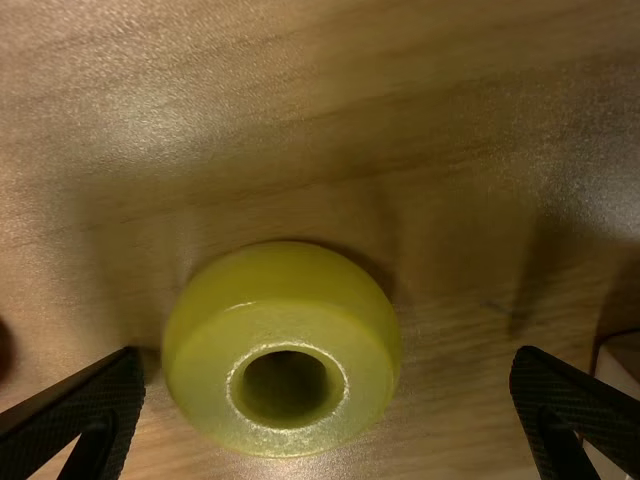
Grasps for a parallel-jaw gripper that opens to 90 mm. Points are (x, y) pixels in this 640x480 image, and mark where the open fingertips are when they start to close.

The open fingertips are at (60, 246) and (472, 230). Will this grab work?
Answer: No

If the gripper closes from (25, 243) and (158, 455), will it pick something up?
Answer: No

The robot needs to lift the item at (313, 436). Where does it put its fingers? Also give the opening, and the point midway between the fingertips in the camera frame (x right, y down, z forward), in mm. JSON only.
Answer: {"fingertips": [[123, 334], [436, 332]], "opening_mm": 69, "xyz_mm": [-8, 21, 86]}

